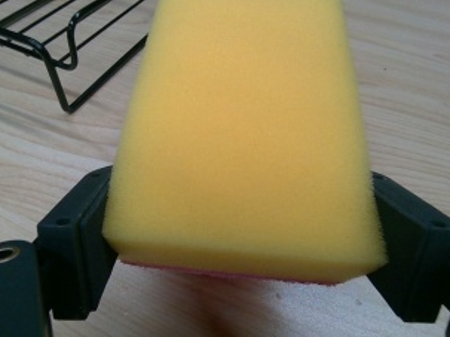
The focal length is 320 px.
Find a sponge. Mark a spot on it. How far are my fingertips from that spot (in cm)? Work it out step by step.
Where the fingertips would meet: pixel (229, 193), depth ≈ 11.2 cm
Sponge: pixel (241, 193), depth ≈ 7.7 cm
Ahead = object depth - fingertip depth = 7.7 - 11.2 = -3.5 cm
Right of the fingertips ≈ 0.0 cm
Down from the fingertips ≈ -0.2 cm
Distance = √(ahead² + right² + down²) = √((-3.5)² + 0.0² + (-0.2)²) = 3.5 cm
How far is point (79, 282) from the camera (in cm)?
6.8
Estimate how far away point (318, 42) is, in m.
0.10
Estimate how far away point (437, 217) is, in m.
0.07
